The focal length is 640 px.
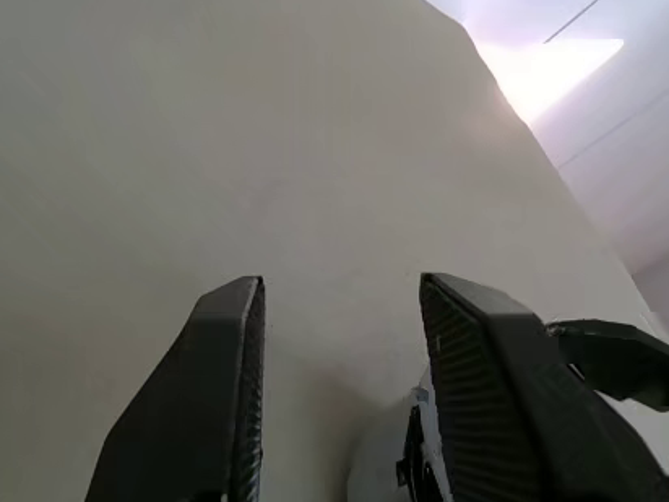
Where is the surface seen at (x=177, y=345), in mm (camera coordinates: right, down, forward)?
(-19, 12, 77)

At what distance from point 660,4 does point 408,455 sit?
924 millimetres

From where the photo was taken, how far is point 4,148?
17.4cm

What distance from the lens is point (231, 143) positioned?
0.266m

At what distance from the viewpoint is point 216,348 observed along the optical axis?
0.249 feet

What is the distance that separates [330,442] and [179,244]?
0.265 feet

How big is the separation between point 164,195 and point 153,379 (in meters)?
0.152

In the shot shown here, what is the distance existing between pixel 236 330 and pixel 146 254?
0.401ft

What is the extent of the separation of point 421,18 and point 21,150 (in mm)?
609

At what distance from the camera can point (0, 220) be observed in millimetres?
160

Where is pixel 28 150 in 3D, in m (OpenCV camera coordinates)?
(-0.091, -0.030, 0.181)

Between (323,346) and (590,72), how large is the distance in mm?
874

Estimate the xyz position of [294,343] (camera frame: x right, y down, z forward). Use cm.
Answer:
(-1.4, 3.2, 22.1)

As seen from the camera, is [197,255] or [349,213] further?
[349,213]

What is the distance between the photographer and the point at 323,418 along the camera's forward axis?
0.693ft

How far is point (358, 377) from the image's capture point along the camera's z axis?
237 mm

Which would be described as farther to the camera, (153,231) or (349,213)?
(349,213)

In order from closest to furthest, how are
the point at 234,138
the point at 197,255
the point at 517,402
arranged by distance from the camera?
the point at 517,402, the point at 197,255, the point at 234,138

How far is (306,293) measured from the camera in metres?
0.243

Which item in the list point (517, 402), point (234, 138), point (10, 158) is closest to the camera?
point (517, 402)

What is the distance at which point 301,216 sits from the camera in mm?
273

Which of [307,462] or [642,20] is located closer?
[307,462]

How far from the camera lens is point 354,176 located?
1.100 feet
